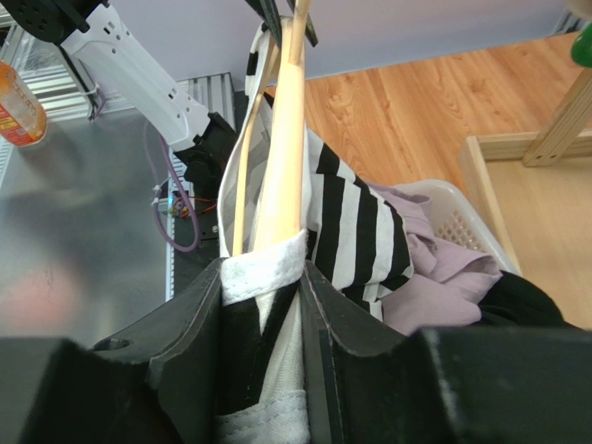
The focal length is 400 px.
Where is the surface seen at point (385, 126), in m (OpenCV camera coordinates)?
(0.162, -0.175, 0.742)

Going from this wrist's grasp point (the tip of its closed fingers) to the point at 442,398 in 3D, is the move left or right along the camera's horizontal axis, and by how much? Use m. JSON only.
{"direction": "right", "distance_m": 0.025}

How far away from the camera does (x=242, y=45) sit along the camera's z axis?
2.638ft

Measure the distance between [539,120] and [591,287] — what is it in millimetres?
313

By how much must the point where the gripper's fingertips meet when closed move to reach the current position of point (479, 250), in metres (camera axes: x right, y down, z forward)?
(0.236, 0.018, 0.356)

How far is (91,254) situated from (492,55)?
850 millimetres

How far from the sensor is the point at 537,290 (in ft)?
1.479

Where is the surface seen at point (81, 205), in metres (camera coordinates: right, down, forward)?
(-0.390, -0.029, 0.687)

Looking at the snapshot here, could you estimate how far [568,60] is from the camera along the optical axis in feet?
2.628

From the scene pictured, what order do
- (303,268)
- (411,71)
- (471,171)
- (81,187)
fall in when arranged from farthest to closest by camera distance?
(411,71) > (81,187) > (471,171) > (303,268)

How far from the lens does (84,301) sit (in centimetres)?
58.7

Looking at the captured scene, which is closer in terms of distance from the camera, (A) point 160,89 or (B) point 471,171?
(A) point 160,89

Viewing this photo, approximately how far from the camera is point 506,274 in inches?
18.47

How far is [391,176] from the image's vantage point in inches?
26.83

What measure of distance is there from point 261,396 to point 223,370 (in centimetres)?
1.3

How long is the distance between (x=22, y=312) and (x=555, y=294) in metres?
0.774

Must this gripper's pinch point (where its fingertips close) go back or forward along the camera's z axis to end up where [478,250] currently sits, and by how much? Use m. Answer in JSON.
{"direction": "forward", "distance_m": 0.356}

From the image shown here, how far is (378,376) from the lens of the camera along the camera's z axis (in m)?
0.046

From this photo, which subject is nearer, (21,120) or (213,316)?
(213,316)

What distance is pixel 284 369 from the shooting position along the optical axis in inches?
4.54

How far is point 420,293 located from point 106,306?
1.481ft

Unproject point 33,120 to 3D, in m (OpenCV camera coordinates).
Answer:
(-0.526, -0.204, 0.748)

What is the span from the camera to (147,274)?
23.86 inches

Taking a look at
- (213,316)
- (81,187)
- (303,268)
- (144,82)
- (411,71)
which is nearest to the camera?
(213,316)

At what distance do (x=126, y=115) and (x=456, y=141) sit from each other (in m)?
0.645

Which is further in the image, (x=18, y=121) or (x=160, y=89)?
(x=18, y=121)

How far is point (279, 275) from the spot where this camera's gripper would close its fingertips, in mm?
29
